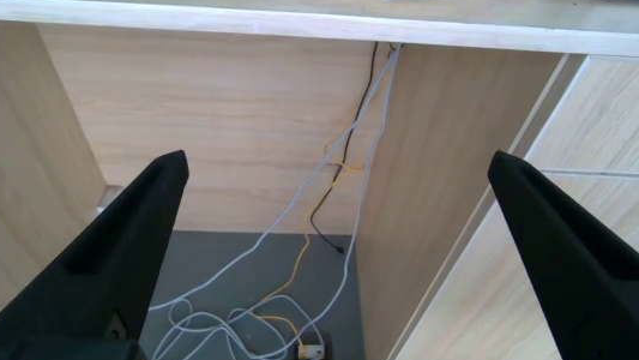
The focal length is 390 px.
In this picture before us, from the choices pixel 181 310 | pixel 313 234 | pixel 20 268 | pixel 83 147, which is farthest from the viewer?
pixel 313 234

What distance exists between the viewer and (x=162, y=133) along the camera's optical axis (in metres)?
0.998

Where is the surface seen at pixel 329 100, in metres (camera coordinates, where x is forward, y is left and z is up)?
(0.923, -0.021, 0.181)

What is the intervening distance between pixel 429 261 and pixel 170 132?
27.33 inches

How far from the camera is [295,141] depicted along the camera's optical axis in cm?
101.2

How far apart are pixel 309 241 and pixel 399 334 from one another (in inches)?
21.15

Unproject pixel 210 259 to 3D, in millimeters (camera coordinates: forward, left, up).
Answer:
(1215, 330, -241)

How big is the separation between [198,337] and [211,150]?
0.499m

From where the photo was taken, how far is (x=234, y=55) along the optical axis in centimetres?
84.4

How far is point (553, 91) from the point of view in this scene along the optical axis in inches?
13.91

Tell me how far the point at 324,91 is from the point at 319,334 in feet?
2.100

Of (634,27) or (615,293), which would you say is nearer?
(615,293)

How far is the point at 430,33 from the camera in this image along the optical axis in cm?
29.2

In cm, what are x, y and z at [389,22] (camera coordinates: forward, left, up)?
(28.5, -4.9, 11.1)

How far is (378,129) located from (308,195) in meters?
0.300

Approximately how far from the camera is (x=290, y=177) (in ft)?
3.623

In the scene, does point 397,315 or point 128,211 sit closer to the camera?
point 128,211

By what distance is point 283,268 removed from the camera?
1.212 metres

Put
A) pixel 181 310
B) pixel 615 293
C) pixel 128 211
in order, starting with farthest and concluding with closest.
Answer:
pixel 181 310, pixel 128 211, pixel 615 293

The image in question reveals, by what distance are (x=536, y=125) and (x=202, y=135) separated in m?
0.797

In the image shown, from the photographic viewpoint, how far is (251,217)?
1.232 meters

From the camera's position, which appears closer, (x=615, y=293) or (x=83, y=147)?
(x=615, y=293)

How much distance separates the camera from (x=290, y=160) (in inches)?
41.65
